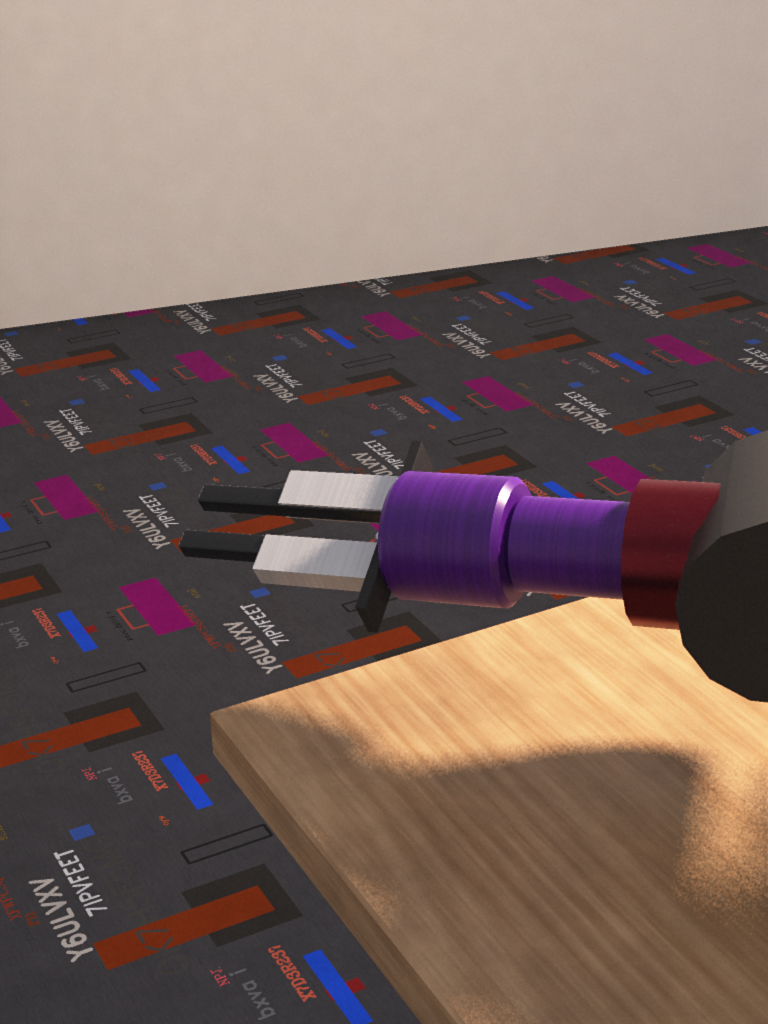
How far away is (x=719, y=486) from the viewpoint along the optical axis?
799 mm

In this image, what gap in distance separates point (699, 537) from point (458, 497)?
126 millimetres

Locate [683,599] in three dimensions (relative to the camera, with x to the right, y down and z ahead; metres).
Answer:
(0.134, 0.039, 0.763)

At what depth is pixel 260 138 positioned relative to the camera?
3.359m

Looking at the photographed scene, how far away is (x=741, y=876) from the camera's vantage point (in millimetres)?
772

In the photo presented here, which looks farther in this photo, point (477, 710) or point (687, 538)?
point (477, 710)

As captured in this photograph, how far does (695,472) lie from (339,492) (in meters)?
1.870

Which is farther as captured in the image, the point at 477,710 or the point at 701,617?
the point at 477,710

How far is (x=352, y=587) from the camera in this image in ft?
2.848

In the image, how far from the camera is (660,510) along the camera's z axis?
2.603 ft

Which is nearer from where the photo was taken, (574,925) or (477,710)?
(574,925)

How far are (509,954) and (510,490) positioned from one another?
227 mm

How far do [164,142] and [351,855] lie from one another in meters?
2.690

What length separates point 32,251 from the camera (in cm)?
331.3

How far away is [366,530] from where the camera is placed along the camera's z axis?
254.7 centimetres

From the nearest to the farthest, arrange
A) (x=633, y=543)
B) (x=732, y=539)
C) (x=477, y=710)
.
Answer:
(x=732, y=539), (x=633, y=543), (x=477, y=710)

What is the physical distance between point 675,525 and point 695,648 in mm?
58

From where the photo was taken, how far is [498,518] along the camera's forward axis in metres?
0.825

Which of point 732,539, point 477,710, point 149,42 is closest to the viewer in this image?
point 732,539

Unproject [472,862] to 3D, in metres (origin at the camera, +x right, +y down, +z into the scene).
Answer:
(0.041, 0.162, 0.786)

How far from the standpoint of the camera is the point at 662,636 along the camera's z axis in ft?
3.147

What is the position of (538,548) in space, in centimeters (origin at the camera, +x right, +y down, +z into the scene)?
(7.5, 1.8, 82.2)

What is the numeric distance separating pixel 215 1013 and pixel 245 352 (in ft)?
5.735
